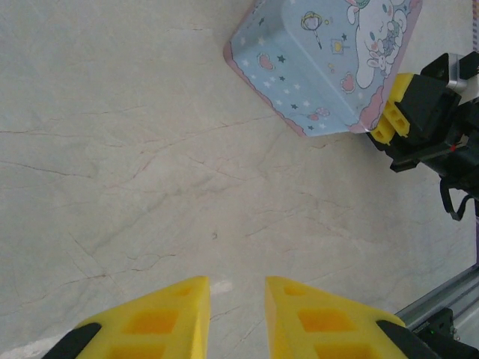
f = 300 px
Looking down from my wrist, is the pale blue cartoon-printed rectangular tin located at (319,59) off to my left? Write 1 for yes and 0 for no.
0
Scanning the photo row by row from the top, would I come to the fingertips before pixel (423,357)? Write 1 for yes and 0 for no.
1.
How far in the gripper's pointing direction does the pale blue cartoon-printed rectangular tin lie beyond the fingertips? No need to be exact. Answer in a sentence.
In the gripper's forward direction, the gap from the tips to the pale blue cartoon-printed rectangular tin measures 16 centimetres.
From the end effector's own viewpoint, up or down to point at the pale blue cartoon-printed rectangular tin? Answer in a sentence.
For pointing at the pale blue cartoon-printed rectangular tin, the required shift in the wrist image is up.
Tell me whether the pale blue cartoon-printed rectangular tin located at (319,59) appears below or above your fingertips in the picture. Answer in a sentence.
The pale blue cartoon-printed rectangular tin located at (319,59) appears above the fingertips in the picture.
